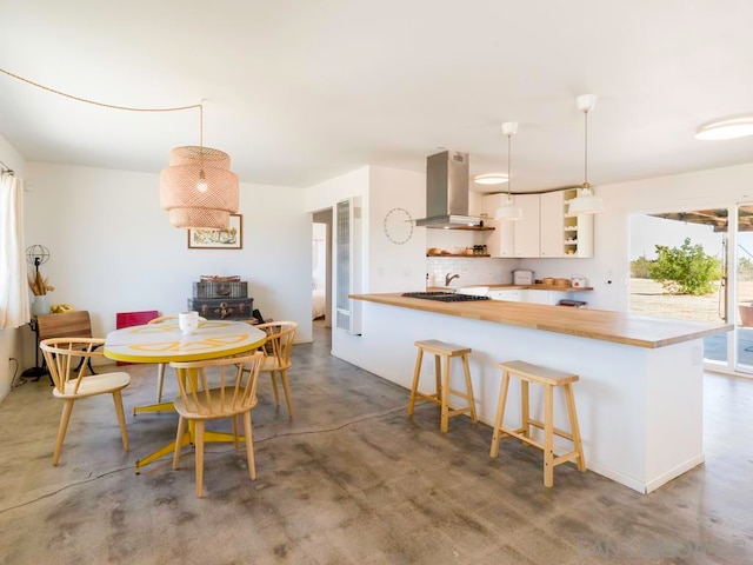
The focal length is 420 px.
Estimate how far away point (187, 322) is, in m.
3.133
